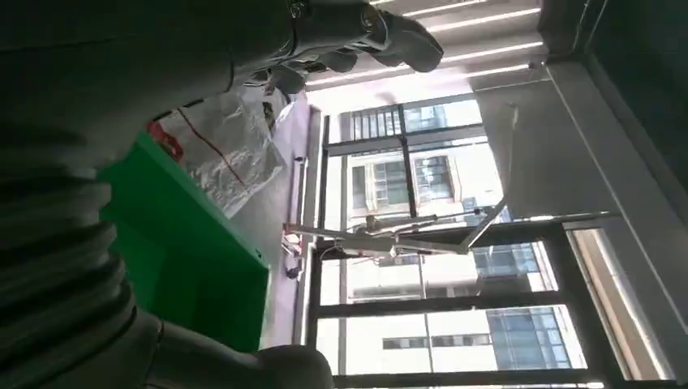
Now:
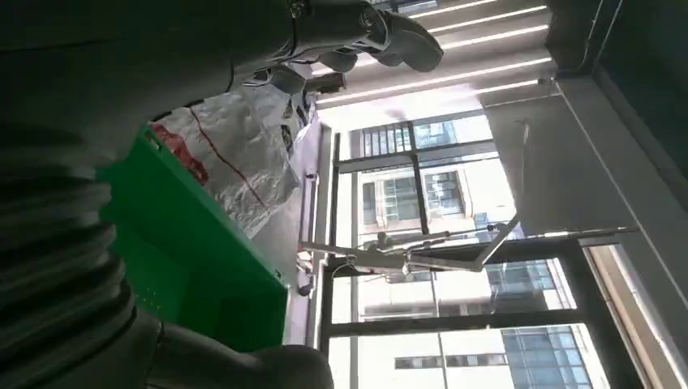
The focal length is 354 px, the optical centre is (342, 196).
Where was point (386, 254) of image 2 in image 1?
[374, 236]
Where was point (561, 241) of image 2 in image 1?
[546, 225]
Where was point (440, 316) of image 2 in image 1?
[427, 298]
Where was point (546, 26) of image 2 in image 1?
[537, 9]
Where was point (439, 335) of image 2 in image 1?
[426, 317]
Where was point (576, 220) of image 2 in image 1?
[562, 204]
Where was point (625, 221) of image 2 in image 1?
[607, 205]
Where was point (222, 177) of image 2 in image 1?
[198, 153]
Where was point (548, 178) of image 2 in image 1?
[536, 163]
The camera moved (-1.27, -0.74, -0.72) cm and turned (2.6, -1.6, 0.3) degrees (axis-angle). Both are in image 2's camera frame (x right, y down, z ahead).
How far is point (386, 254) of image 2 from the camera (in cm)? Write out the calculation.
In image 1: (374, 236)
Lens distortion: small
Corrected for the turn = (374, 236) rotated by (-2.6, 1.6, -0.3) degrees = (384, 252)
Shift in x = 384 - 386 = -2 px, too small to triangulate
Depth ≈ 269.5 cm
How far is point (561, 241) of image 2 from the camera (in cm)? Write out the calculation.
In image 1: (546, 225)
Lens distortion: small
Corrected for the turn = (546, 225) rotated by (-2.6, 1.6, -0.3) degrees = (561, 241)
Shift in x = 561 - 561 = 0 px, too small to triangulate
Depth ≈ 327.7 cm
